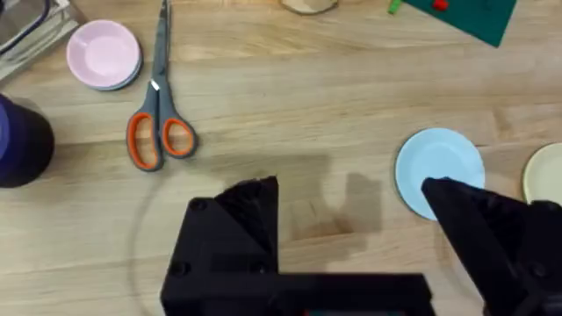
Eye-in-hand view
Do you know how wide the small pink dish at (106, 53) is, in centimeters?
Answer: approx. 8.6 centimeters
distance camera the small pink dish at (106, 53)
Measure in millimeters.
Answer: approx. 375 millimeters
